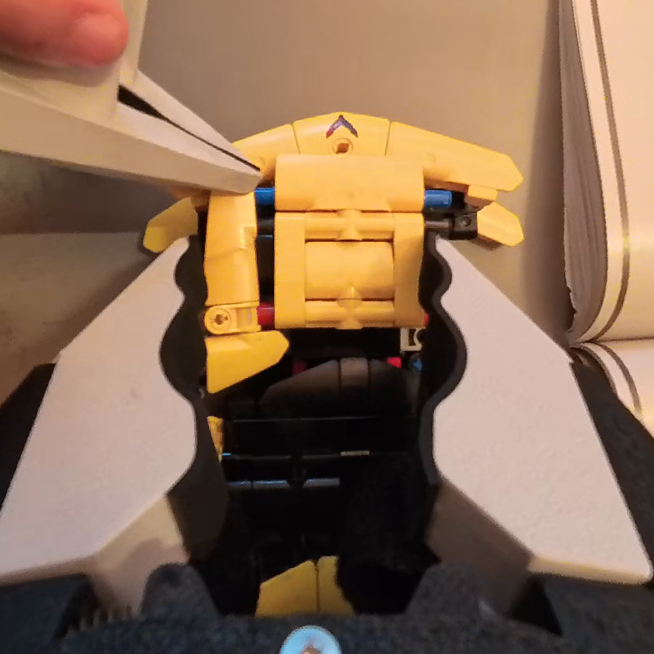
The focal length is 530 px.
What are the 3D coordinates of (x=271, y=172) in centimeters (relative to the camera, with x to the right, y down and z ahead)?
(-1.6, -4.4, 14.6)

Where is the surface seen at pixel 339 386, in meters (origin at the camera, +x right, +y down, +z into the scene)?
(0.003, 0.015, 0.144)

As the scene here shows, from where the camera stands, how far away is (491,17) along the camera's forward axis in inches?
6.86

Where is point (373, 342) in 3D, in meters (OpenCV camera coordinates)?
(0.013, 0.004, 0.150)

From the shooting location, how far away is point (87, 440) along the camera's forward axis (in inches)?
3.03

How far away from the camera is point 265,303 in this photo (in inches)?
5.67

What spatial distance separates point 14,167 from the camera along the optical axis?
0.554 ft

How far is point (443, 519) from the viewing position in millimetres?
73

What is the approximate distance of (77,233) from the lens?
0.173m

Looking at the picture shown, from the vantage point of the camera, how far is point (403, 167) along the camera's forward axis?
0.141 m

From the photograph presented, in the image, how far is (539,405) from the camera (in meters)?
0.083

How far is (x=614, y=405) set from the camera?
84mm
